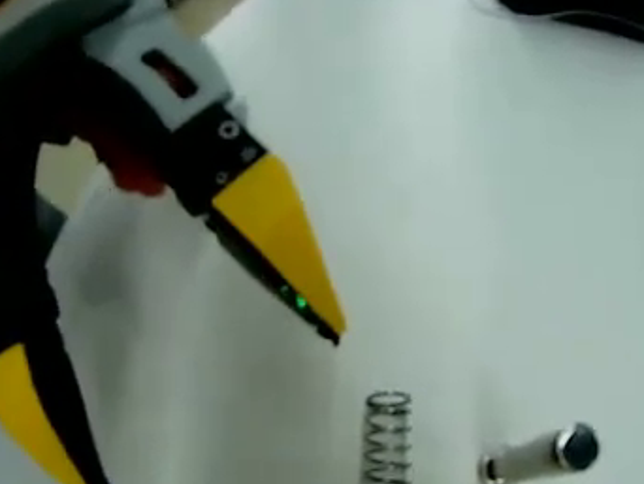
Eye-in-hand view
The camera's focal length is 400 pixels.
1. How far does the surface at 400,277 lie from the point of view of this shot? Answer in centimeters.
About 15.9 centimeters from the camera.
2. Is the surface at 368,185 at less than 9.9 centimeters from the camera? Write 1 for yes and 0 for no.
0
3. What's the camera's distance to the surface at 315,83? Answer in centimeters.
The depth is 25.9 centimeters.
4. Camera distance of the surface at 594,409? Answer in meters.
It's about 0.115 meters away.
